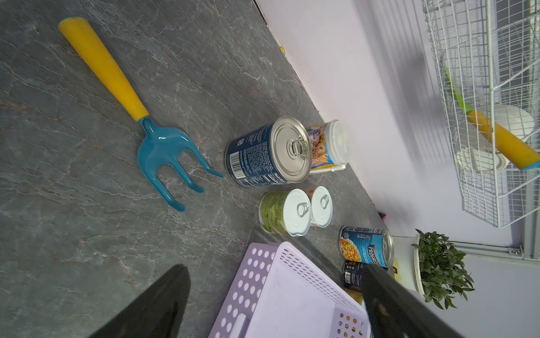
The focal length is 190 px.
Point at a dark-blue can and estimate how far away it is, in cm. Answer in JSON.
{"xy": [269, 156], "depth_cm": 23.0}
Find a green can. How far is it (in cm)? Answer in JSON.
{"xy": [283, 207], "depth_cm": 29.9}
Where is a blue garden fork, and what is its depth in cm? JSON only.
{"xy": [166, 142], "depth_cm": 23.9}
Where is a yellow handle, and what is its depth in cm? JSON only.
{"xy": [76, 28], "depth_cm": 18.5}
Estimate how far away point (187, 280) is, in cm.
24.4
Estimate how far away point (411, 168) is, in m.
0.592
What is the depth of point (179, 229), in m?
0.247
